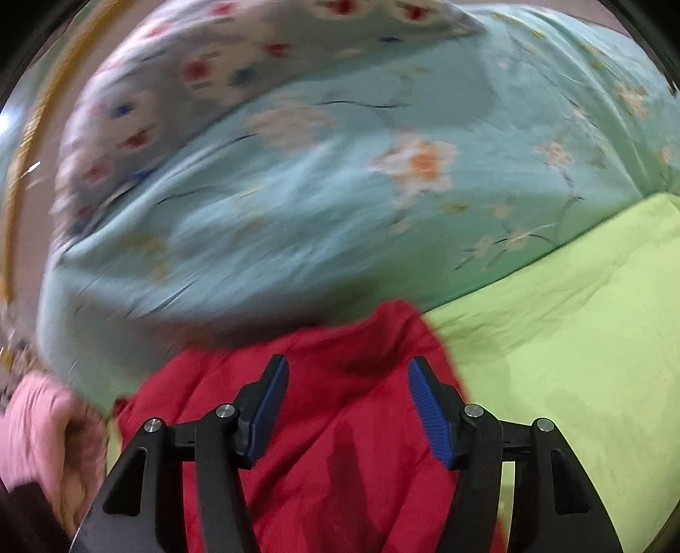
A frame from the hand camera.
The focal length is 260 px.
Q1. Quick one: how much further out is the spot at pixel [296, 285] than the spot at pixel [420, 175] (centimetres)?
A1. 4.0

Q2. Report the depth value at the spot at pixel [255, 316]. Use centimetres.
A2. 26.0

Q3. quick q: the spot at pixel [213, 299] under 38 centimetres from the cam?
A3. yes

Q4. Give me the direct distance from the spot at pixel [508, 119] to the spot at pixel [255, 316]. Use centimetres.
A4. 33.5

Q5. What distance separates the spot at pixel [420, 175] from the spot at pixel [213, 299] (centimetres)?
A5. 22.5

